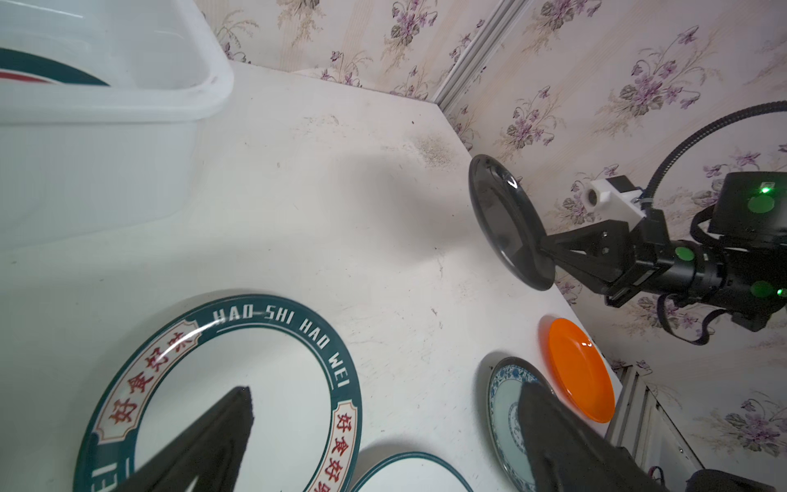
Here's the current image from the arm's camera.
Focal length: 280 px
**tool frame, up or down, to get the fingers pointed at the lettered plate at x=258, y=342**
Down.

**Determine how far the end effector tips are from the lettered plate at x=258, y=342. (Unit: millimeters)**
187 millimeters.

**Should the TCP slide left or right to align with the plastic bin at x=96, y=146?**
Left.

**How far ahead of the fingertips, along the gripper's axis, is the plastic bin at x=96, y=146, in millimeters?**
98 millimeters.

